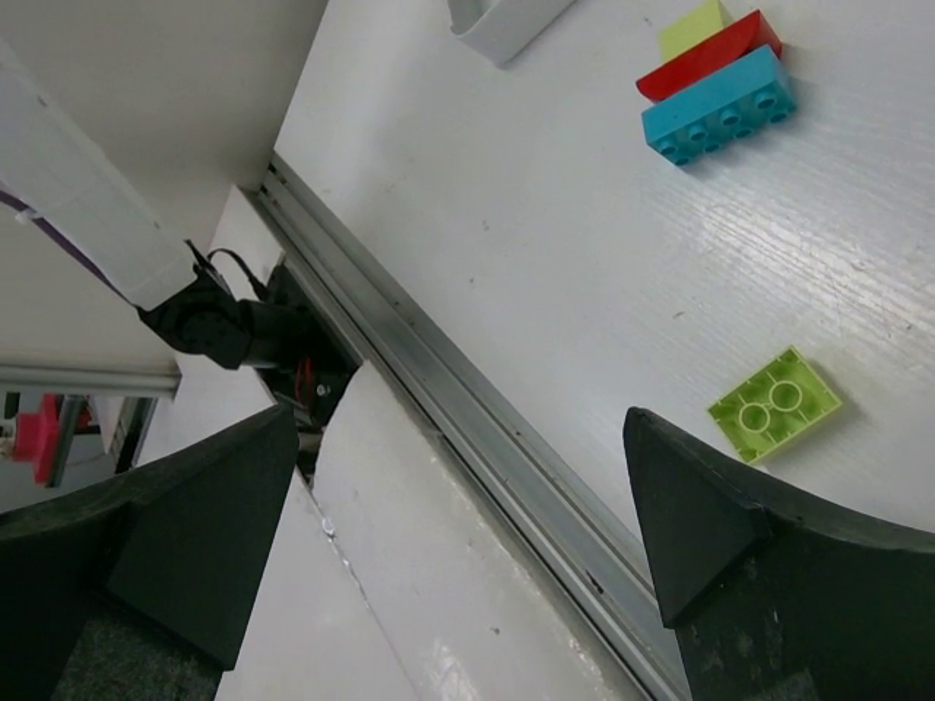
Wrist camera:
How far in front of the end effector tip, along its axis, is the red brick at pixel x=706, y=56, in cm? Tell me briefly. 20.2 cm along the approach axis.
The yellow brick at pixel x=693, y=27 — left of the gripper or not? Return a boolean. false
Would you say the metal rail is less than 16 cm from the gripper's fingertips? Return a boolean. false
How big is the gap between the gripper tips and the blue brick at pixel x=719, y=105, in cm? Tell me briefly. My estimate: 21.0 cm.
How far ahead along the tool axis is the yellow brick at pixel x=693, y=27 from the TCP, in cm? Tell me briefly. Approximately 21.9 cm.
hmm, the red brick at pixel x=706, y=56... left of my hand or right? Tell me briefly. Right, that's it.
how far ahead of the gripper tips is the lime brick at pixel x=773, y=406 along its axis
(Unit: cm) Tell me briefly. Roughly 5.6 cm ahead of the tips.
